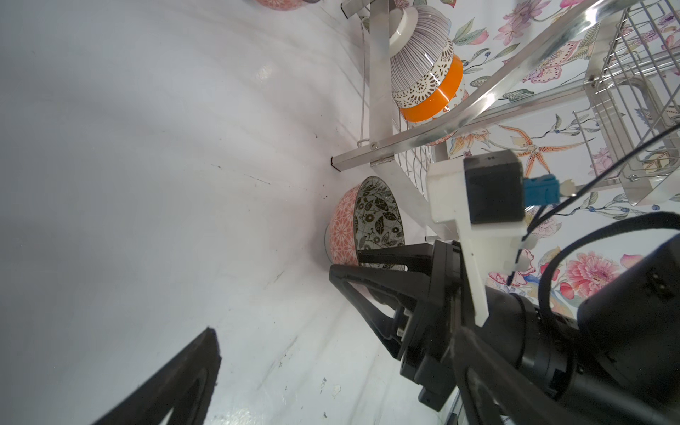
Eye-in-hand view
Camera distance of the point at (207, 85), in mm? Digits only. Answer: 167
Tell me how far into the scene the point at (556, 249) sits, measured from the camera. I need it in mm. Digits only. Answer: 655
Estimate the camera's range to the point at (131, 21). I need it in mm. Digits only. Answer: 135
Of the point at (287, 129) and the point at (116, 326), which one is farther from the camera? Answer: point at (287, 129)
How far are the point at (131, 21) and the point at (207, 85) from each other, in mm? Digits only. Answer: 45
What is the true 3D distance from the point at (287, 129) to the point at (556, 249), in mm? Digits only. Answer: 800
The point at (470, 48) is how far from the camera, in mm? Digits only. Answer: 584
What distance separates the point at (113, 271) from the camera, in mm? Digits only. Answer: 114
